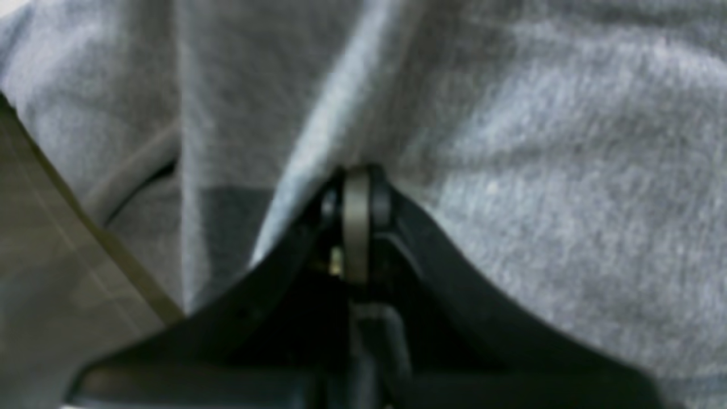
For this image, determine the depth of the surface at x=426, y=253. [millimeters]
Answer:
Relative to the camera, the surface at x=426, y=253 sits at a depth of 74 millimeters.
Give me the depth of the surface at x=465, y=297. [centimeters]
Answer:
The range from the camera to the surface at x=465, y=297 is 6.1 centimeters.
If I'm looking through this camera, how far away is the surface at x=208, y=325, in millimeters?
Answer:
Measured from the camera, the surface at x=208, y=325 is 53 millimeters away.
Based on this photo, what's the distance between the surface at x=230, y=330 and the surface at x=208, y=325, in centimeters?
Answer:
Measured point to point, the surface at x=230, y=330 and the surface at x=208, y=325 are 0.4 centimeters apart.
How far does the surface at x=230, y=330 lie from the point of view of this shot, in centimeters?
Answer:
From the viewpoint of this photo, the surface at x=230, y=330 is 5.2 centimeters away.
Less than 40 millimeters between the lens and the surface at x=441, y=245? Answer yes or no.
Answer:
no
